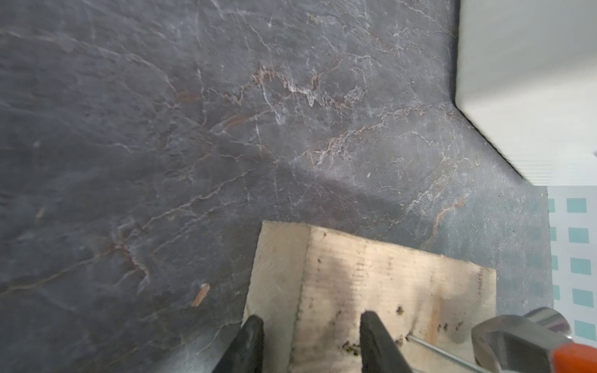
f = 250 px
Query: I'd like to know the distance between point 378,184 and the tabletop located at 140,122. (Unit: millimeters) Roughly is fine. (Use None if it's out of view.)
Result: About 144 mm.
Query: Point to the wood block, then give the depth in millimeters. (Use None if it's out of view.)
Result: 384,276, 118 mm
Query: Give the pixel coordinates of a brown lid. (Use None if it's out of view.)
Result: None
